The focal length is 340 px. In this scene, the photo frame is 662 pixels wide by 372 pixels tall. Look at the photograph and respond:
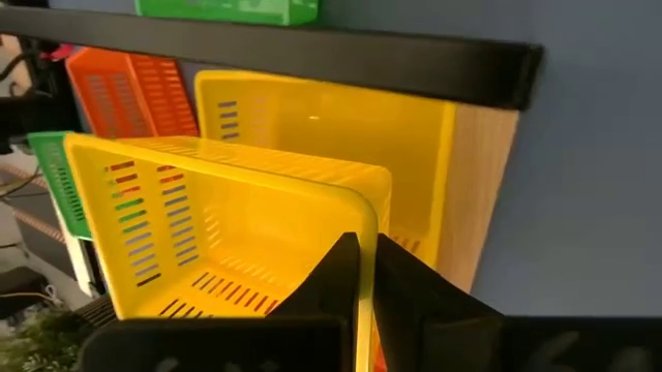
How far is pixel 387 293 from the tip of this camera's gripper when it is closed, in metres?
0.03

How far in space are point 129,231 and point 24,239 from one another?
12.876 feet

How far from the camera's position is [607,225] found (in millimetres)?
205

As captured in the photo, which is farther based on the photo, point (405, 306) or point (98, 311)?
point (98, 311)

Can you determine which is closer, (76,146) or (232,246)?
(76,146)

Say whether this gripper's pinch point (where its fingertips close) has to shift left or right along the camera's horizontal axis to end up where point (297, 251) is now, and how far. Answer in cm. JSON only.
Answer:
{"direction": "left", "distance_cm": 3.0}

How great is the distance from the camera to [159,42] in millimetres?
101

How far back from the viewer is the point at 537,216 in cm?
22.3

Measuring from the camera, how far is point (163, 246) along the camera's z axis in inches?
7.42

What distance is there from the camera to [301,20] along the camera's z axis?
0.744 feet

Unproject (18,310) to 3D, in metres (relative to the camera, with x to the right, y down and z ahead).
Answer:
(-2.787, 1.074, 2.932)

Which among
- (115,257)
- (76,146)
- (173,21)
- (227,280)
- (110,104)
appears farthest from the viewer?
(110,104)

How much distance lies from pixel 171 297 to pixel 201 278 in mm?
19

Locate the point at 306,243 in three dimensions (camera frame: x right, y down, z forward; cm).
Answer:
(-1.5, 3.0, 18.2)

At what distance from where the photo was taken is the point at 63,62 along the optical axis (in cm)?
44.2

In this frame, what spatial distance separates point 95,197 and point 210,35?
0.371 feet

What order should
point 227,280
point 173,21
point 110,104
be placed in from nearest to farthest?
1. point 173,21
2. point 227,280
3. point 110,104

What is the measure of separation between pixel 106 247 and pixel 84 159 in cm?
4.5

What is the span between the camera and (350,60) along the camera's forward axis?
7.2 centimetres

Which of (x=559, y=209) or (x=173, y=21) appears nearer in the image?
(x=173, y=21)

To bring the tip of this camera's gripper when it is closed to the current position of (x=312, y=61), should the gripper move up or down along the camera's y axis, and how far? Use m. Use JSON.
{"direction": "up", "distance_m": 0.048}

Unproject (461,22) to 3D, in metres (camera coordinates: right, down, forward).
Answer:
(0.080, -0.105, 0.208)

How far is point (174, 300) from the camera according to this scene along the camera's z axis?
0.19 m

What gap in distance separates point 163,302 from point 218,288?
3.0 cm

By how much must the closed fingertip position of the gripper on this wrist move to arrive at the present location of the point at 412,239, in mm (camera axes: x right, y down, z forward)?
(43, 15, 119)

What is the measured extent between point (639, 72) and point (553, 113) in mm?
41

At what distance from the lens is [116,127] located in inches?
14.69
